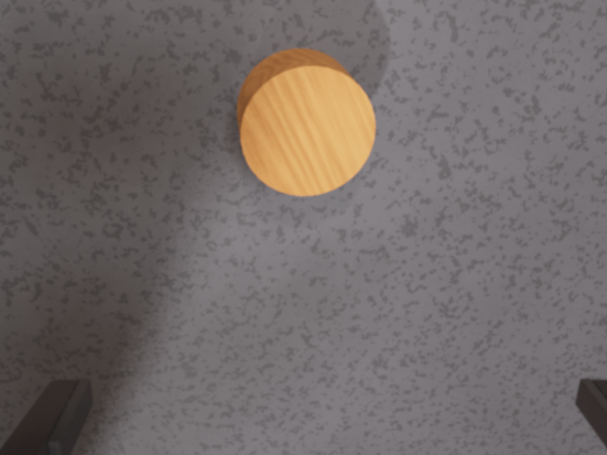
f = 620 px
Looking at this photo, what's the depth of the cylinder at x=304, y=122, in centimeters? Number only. 19.9
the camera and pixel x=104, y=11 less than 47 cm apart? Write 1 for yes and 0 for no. 1
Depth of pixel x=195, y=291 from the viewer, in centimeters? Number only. 25.4
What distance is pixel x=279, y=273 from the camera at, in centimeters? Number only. 25.6
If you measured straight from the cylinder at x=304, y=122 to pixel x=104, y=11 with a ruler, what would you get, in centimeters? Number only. 7.5
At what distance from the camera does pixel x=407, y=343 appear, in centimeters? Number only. 28.4
